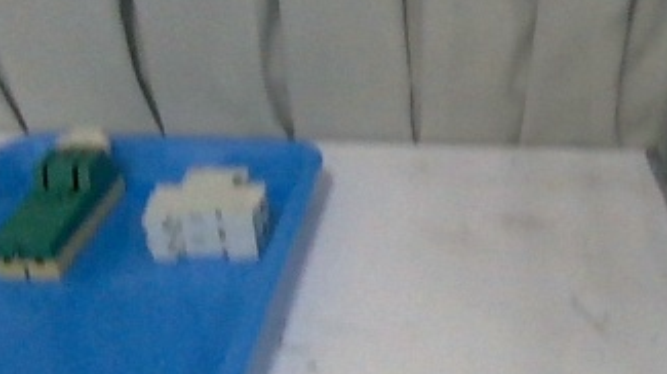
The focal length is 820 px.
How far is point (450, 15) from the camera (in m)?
0.65
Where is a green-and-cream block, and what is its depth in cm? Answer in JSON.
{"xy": [56, 212], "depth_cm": 58.0}
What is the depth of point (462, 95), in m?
0.70
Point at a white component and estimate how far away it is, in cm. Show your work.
Position in the image: (208, 218)
Edges: (144, 215), (267, 212)
Size in the image = √((267 − 144)² + (215 − 212)²) = 123 px
Real size ≈ 8.4 cm
Depth = focal length × real size / size in the image = 820 × 8.4 / 123 = 56.0 cm
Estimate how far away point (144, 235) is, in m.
0.60
